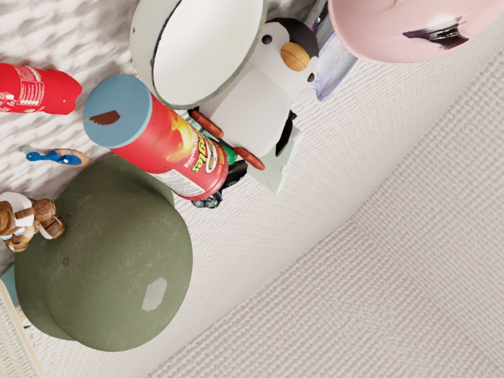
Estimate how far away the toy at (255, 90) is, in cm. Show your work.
Edge pixels: (312, 31), (222, 139)
Real size parallel to the image plane ≈ 18.4 cm
Size in the image = √((312 − 222)² + (139 − 31)²) = 141 px
Focal length ≈ 660 px
Distance from the camera = focal length × real size ÷ size in the image = 660 × 18.4 ÷ 141 = 86.1 cm
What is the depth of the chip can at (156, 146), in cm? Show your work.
Edge pixels: (92, 91), (217, 192)
Real size parallel to the image plane ≈ 18.9 cm
Size in the image = √((217 − 92)² + (192 − 91)²) = 161 px
Distance from the camera = focal length × real size ÷ size in the image = 660 × 18.9 ÷ 161 = 77.5 cm
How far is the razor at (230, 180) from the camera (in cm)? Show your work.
Edge pixels: (197, 207), (245, 161)
Real size parallel to the image plane ≈ 12.1 cm
Size in the image = √((245 − 197)² + (207 − 161)²) = 66 px
Distance from the camera = focal length × real size ÷ size in the image = 660 × 12.1 ÷ 66 = 121.0 cm
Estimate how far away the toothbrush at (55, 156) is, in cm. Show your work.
Edge pixels: (21, 150), (88, 159)
Real size parallel to the image plane ≈ 7.7 cm
Size in the image = √((88 − 21)² + (159 − 150)²) = 68 px
Distance from the camera = focal length × real size ÷ size in the image = 660 × 7.7 ÷ 68 = 74.7 cm
